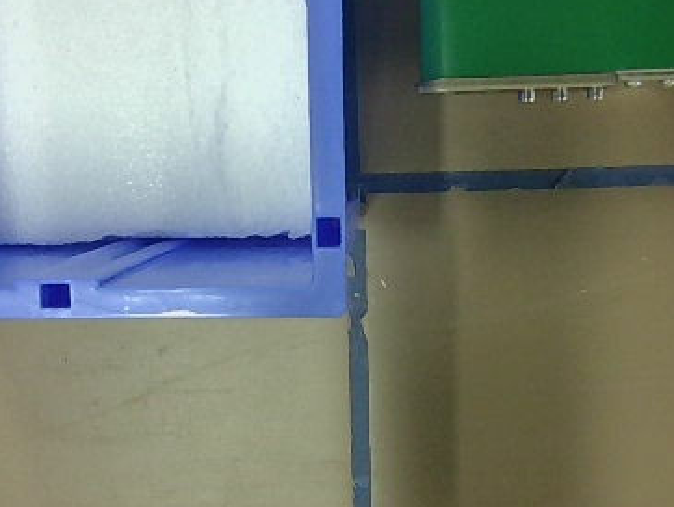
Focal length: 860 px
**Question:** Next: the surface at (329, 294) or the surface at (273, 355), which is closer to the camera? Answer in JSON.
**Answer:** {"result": "surface at (329, 294)"}

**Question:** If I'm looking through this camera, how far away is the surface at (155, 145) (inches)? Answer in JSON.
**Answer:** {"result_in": 15.8}

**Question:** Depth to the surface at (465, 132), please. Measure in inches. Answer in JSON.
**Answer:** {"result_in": 16.6}

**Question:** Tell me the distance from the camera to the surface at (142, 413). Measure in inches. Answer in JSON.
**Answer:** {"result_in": 17.7}

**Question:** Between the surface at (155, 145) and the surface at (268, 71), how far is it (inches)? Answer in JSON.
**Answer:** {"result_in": 2.5}

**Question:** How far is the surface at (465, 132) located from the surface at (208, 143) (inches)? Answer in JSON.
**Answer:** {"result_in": 4.9}

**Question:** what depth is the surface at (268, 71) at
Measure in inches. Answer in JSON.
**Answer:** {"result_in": 15.6}

